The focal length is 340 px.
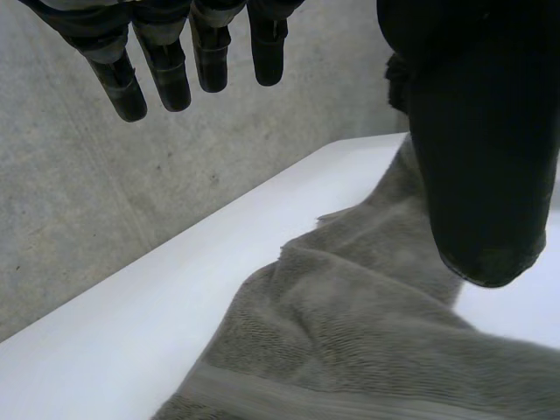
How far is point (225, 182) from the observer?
85.6 centimetres

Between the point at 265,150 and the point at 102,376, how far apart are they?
66.4 centimetres

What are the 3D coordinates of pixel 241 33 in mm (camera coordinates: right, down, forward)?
(-100, -449, 855)

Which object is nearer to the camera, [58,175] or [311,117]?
[58,175]

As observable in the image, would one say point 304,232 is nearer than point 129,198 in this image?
Yes

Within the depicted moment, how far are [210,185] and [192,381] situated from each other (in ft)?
1.795

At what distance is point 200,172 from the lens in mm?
809

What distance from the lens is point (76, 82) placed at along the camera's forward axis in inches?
24.90

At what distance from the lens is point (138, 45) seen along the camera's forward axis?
27.42 inches

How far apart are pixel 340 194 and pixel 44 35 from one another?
600 mm

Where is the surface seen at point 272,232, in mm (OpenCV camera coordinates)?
(-15, 34, 610)

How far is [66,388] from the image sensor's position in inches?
15.74

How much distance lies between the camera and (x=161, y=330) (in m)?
0.442

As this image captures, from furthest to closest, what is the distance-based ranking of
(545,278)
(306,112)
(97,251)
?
(306,112)
(97,251)
(545,278)

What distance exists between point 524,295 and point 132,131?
0.702 m

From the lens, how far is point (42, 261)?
2.017 feet

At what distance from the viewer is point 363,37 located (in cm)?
117.3

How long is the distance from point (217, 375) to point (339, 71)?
1.019 m

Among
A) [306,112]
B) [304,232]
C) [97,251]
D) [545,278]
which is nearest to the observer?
[545,278]

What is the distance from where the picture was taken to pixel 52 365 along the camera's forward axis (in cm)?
45.6

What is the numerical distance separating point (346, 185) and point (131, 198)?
0.442 m

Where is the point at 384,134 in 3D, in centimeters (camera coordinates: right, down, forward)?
(39.2, -29.8, 129.8)

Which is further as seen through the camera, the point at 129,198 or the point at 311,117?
the point at 311,117
